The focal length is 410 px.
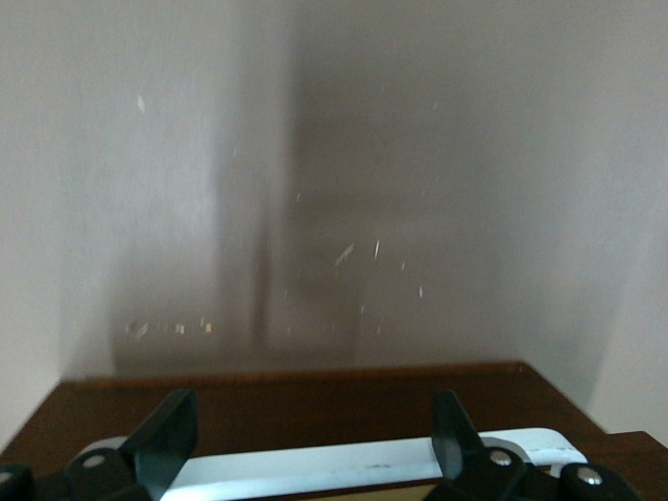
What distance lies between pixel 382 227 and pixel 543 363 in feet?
0.618

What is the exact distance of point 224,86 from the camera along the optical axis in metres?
0.232

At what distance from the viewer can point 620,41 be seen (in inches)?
10.56

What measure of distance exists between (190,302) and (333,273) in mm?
96

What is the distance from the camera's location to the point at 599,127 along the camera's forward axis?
0.284m

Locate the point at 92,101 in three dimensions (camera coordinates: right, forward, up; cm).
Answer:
(-13.6, 22.2, 8.5)

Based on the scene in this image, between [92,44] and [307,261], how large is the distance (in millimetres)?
171

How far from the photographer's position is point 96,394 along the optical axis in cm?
25.5

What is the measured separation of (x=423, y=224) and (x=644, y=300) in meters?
0.213

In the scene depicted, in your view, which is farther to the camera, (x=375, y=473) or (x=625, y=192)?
(x=625, y=192)

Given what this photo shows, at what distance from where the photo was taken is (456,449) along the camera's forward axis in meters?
0.115

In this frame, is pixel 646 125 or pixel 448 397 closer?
pixel 448 397

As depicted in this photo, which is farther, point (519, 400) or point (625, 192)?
point (625, 192)

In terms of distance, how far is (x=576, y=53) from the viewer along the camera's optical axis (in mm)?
265

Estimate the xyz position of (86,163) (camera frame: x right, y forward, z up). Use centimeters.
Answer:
(-14.4, 23.0, 5.3)

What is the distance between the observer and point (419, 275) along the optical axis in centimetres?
29.0

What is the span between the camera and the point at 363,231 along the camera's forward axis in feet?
0.896

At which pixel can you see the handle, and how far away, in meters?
(366, 463), 0.164 meters
